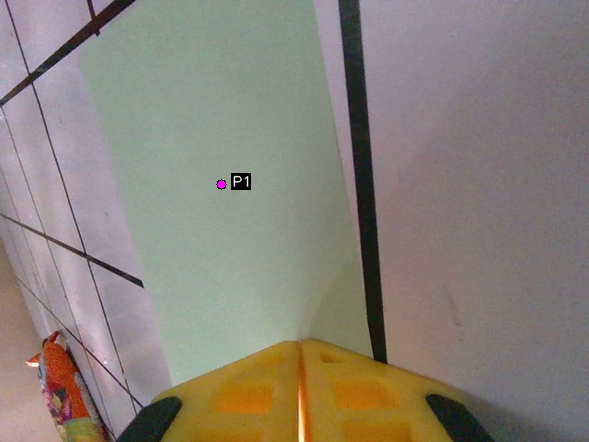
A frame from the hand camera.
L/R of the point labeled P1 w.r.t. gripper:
left
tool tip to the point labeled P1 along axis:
0.9 inches
